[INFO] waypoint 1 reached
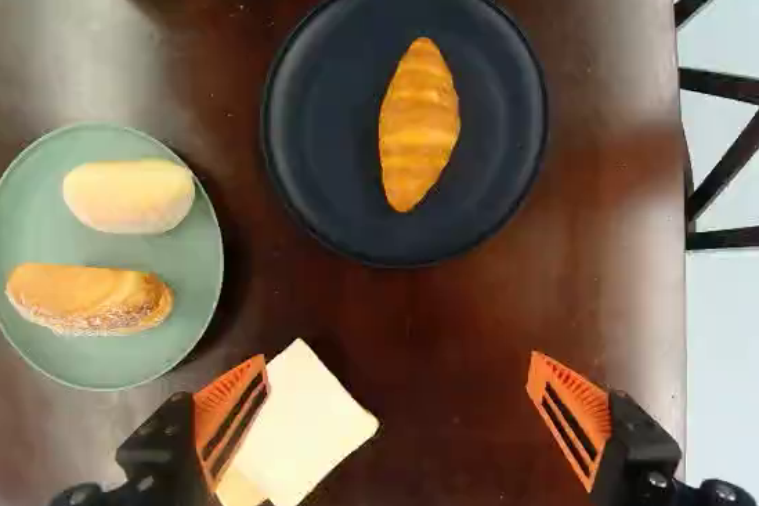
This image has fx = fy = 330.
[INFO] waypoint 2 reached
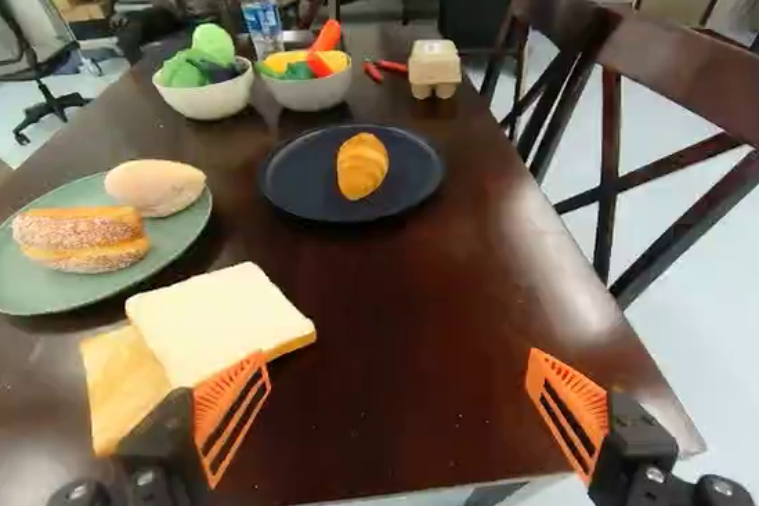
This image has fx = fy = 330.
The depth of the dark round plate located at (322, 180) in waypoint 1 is 310 mm.
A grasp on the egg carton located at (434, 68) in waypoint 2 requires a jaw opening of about 98 mm.
